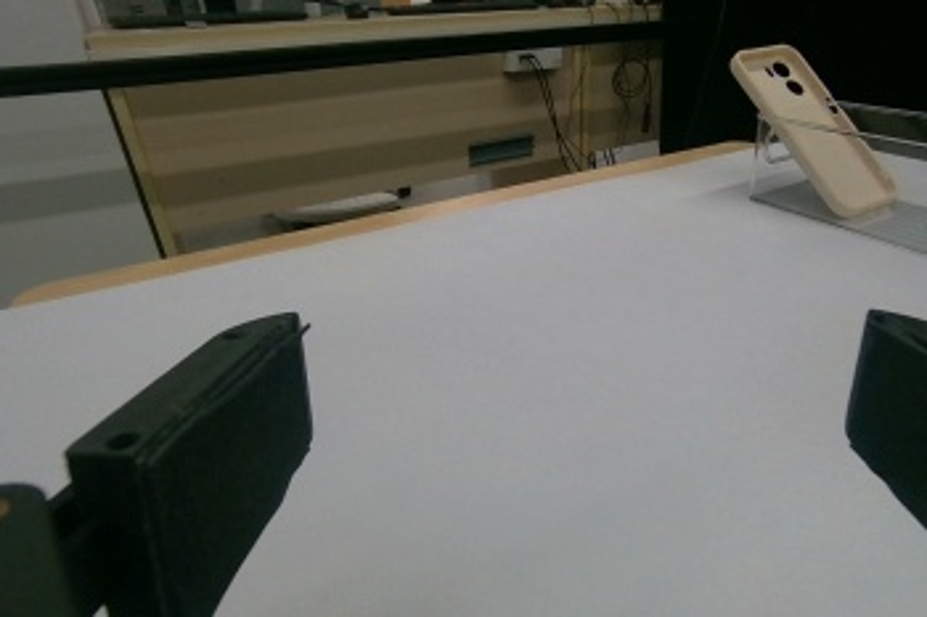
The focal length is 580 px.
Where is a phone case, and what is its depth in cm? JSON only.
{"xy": [854, 186], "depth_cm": 45.6}
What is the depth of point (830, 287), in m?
0.36
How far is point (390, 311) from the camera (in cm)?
35.0
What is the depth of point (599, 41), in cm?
130.3
